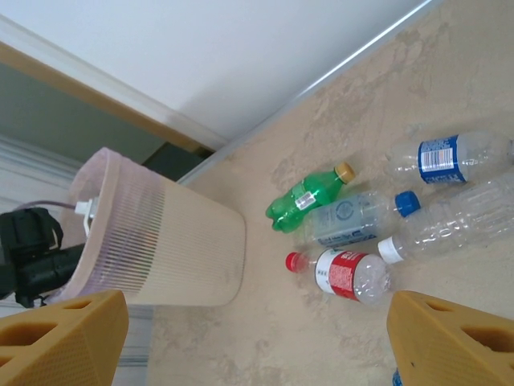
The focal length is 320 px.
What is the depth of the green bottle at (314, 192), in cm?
52.3
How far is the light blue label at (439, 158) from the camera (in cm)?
38.1
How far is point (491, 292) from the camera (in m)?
0.333
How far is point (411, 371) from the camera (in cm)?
8.1
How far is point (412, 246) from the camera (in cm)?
36.2
